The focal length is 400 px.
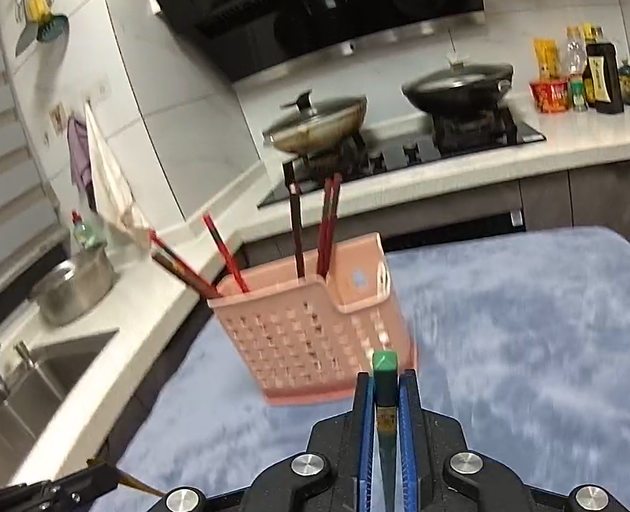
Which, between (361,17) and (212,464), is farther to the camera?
(361,17)

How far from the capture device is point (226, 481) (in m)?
0.368

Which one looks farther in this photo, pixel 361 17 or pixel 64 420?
pixel 361 17

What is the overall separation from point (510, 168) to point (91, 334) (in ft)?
3.167

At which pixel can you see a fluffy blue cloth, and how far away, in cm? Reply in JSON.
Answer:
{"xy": [549, 369], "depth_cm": 32.5}

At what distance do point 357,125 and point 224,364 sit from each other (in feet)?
2.637

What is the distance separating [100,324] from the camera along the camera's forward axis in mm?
799

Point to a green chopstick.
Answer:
(386, 422)

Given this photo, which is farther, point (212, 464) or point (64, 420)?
point (64, 420)

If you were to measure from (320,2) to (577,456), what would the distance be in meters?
1.283

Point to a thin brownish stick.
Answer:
[140, 486]

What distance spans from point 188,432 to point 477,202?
2.414ft

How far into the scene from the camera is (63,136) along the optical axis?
1.007 m

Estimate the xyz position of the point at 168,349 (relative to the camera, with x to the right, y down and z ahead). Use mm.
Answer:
(-272, 163, 695)

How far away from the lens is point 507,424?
0.298 meters

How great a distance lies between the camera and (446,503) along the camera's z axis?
0.064 m

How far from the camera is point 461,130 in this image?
1.031m

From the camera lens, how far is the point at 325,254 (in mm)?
418

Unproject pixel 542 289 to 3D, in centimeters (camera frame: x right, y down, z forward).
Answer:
(27.4, 3.8, 43.3)

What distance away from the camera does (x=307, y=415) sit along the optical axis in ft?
1.363
